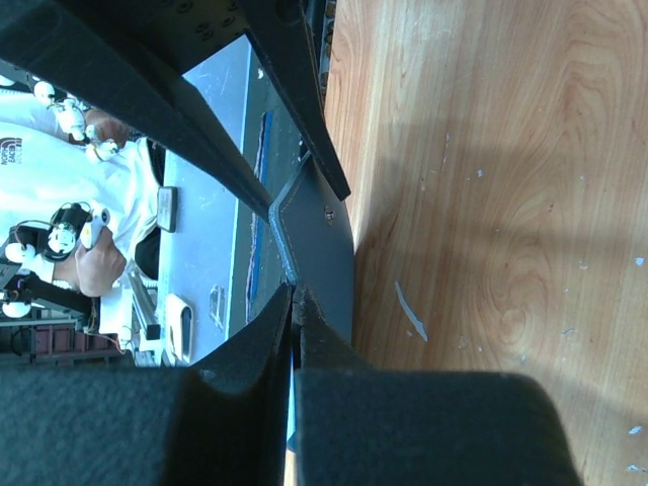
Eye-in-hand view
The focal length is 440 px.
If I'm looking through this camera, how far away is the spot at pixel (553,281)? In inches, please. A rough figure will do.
6 in

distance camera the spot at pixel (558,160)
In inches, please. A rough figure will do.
6 in

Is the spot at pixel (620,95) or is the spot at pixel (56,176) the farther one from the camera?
The spot at pixel (56,176)

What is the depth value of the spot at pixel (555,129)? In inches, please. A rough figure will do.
6 in

